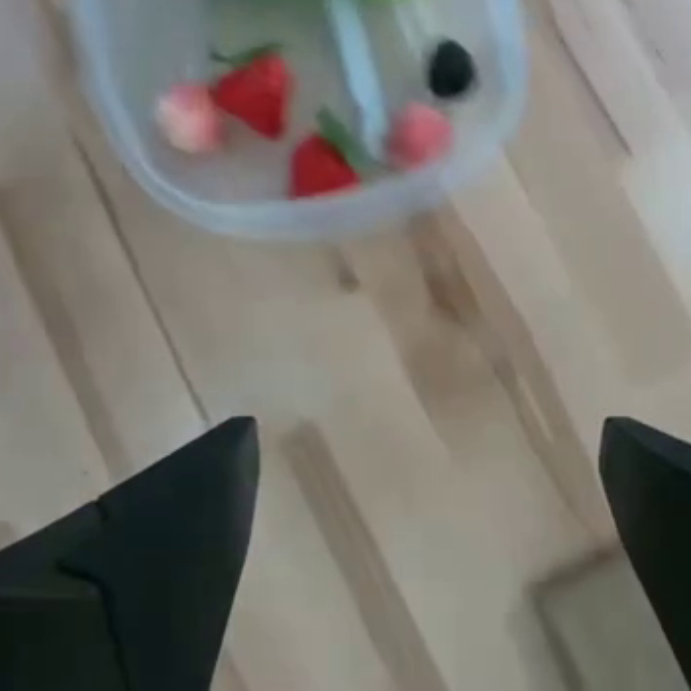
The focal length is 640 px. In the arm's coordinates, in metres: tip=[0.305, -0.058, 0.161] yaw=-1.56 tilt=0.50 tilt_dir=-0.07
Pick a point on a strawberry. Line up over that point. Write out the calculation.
Strawberry: pixel (254, 89)
Going straight down, the gripper lands at: (392, 437)
Gap right in the picture ~ -0.060 m
Gap up in the picture ~ 0.143 m
Picture right, in the arm's axes = (cos(yaw), sin(yaw)) = (cos(-1.56), sin(-1.56)) = (0.011, -1.000)
Picture up, in the arm's axes = (-sin(yaw), cos(yaw)) = (1.000, 0.011)
Move = gap right * picture right + gap up * picture up = -0.060 * (0.011, -1.000) + 0.143 * (1.000, 0.011) = (0.142, 0.062) m
Goal = tip + move = (0.305, -0.058) + (0.142, 0.062) = (0.447, 0.004) m
Distance to move = sqrt(0.142**2 + 0.062**2) = 0.155 m
Already lined up (within 0.02 m)? 0.155 >= 0.02, so no
